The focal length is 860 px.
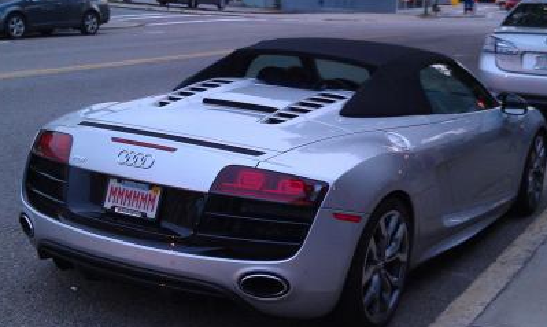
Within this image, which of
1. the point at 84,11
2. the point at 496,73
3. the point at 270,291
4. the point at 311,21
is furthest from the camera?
the point at 311,21

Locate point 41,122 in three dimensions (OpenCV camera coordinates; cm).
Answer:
(-266, -47, 996)

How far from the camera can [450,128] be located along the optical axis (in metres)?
5.34

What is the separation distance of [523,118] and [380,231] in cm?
260

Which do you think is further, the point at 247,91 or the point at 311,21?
the point at 311,21

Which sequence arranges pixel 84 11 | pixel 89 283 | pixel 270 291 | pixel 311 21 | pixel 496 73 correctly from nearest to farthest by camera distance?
pixel 270 291 < pixel 89 283 < pixel 496 73 < pixel 84 11 < pixel 311 21

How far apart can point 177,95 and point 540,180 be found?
335cm

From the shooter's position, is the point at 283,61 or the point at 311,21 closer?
the point at 283,61

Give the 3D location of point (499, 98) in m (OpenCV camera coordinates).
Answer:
(1.70, -0.49, 6.39)

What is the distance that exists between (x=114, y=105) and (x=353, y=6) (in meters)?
59.6

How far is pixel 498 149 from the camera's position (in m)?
5.98

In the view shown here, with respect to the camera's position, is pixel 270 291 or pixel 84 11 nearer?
pixel 270 291

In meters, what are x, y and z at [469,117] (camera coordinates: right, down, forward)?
(1.31, -0.31, 5.70)

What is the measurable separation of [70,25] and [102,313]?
1998cm

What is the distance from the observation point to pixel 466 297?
196 inches

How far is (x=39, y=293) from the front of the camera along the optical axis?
497 centimetres

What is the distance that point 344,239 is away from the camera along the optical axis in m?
4.12

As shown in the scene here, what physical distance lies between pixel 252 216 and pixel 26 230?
1.44 metres

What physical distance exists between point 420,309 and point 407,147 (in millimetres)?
969

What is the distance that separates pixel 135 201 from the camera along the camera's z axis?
4.27 metres

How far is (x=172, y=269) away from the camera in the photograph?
13.4 ft

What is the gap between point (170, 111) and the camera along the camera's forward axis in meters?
4.87

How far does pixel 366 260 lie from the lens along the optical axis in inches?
172
